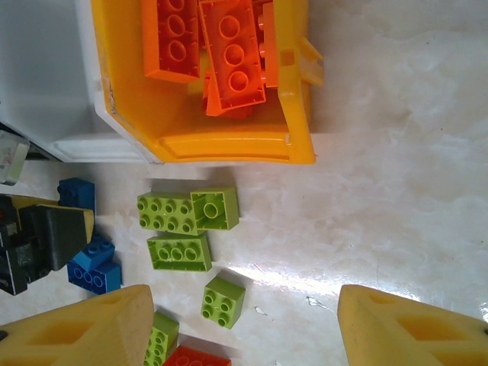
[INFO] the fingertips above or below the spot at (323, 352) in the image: Above
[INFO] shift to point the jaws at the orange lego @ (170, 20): Left: 4.7 cm, then up: 8.5 cm
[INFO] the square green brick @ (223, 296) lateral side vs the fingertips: Left
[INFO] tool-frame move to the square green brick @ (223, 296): Left: 1.8 cm, then down: 12.5 cm, then forward: 12.1 cm
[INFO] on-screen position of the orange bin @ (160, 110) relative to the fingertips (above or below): Above
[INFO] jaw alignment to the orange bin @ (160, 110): Left: 5.9 cm, then up: 2.8 cm
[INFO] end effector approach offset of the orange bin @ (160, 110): 14.5 cm
